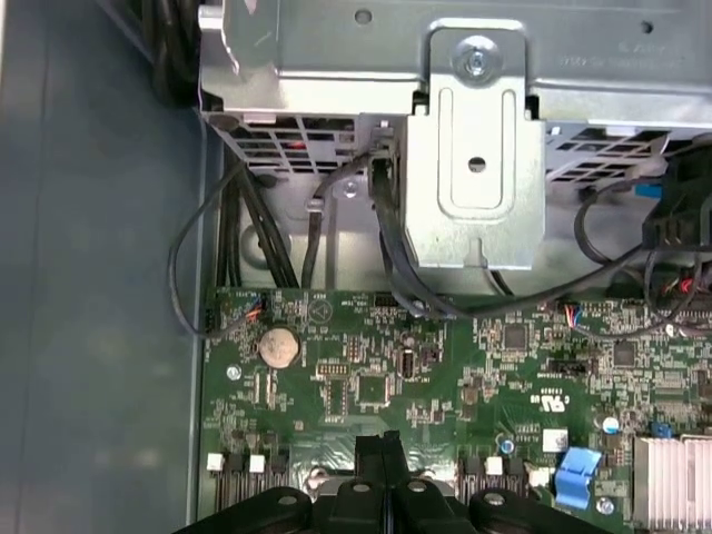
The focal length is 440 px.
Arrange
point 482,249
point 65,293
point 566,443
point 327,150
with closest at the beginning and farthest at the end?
1. point 65,293
2. point 482,249
3. point 327,150
4. point 566,443

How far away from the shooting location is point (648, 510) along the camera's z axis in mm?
217

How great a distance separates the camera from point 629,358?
0.230 meters

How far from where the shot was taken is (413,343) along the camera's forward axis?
22.0 cm

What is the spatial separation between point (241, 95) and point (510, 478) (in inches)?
8.36

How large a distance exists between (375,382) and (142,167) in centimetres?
14.7

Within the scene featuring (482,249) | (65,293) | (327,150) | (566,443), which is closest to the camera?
(65,293)

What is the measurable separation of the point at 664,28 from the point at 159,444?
0.820 ft

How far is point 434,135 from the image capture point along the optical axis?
15.2 centimetres

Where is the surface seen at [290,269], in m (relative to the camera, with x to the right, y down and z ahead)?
(-0.034, -0.001, 0.243)

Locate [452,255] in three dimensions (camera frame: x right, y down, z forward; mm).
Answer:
(33, -6, 150)

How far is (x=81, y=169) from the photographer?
126mm

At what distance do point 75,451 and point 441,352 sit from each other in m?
0.164

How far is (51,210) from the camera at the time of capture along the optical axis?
11.3 cm

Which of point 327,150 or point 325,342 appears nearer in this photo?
point 327,150

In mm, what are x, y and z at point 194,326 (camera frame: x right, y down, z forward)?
(-79, 27, 220)

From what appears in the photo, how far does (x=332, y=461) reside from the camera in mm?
227

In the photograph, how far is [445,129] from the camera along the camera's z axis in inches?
5.97

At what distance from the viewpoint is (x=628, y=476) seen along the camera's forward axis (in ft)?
0.746

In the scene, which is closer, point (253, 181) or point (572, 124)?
point (572, 124)

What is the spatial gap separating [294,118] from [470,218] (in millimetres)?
73

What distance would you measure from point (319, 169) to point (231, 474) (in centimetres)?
15.9

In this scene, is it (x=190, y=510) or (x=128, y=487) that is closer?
(x=128, y=487)
